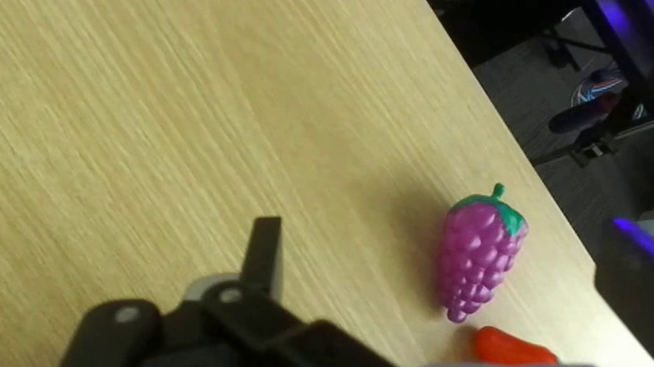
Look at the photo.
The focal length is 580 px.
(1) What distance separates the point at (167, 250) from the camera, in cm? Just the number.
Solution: 28.9
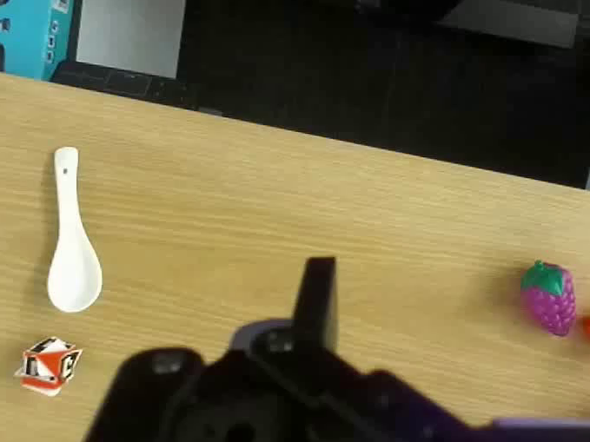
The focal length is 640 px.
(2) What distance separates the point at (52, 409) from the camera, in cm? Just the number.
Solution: 61.8
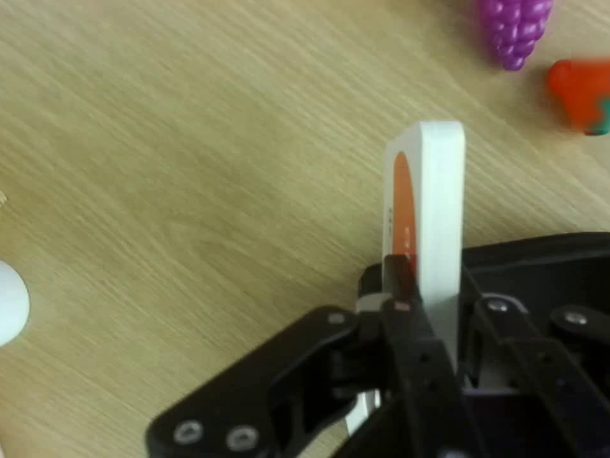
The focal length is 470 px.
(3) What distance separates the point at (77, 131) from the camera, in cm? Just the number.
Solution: 33.4
